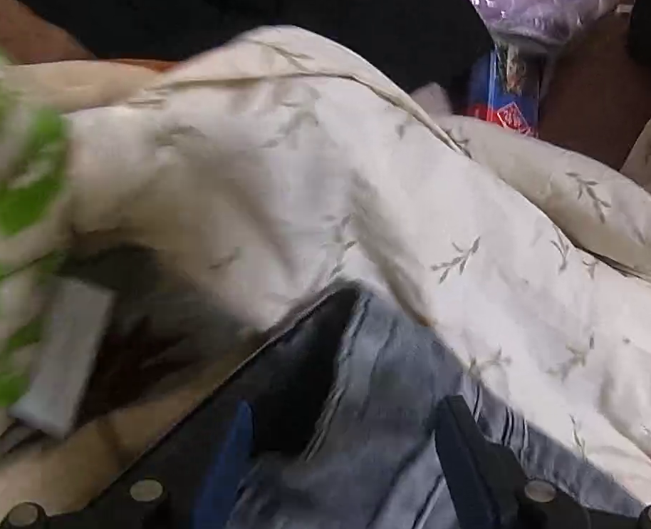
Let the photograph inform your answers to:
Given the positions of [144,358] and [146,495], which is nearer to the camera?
[146,495]

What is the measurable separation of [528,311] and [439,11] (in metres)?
0.156

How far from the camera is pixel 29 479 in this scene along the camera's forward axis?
0.106 meters

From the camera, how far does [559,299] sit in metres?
0.164

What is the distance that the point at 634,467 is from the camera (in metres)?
0.159

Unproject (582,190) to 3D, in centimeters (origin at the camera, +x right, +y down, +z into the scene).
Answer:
(10.9, -3.3, 16.3)

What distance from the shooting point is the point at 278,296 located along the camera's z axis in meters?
0.132

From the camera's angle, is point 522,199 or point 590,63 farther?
point 590,63

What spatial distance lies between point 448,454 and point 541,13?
290 mm

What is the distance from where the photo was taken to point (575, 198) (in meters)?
0.163

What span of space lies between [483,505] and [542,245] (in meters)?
0.121

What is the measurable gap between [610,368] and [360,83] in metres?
0.166

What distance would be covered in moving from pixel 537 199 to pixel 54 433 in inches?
7.93

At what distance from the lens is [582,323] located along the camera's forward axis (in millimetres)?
167

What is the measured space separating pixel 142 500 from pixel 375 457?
0.229 feet

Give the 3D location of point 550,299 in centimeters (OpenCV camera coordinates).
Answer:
(9.2, 1.3, 16.3)

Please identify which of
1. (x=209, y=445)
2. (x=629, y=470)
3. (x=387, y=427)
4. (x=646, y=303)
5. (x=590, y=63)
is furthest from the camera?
(x=590, y=63)

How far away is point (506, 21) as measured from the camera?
24.4 centimetres

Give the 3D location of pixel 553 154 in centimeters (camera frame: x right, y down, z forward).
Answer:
(9.8, -4.9, 16.8)

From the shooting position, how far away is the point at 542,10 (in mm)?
240

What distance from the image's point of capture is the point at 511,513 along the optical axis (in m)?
0.065

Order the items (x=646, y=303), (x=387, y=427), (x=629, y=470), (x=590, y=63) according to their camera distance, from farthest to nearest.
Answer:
(x=590, y=63), (x=646, y=303), (x=629, y=470), (x=387, y=427)

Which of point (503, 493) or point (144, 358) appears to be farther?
point (144, 358)
